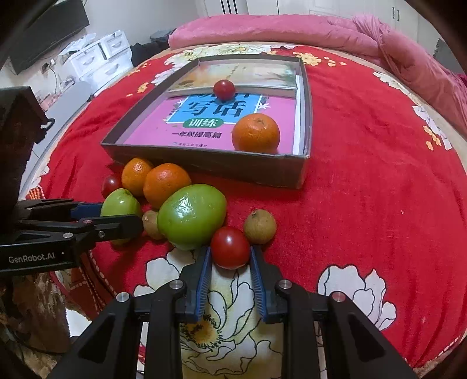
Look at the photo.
[request] Is the red tomato near 229,244 too wide for a parallel gripper with a 4.5 cm stroke? Reply YES or NO.
[reply] NO
[request] Should the orange near 166,178 go down or up in the frame in order to reach the red tomato near 229,244?
[reply] down
[request] Across the image, toward the orange near 166,178, which way does the small brown fruit near 260,225 need to go? Left or right?
[reply] left
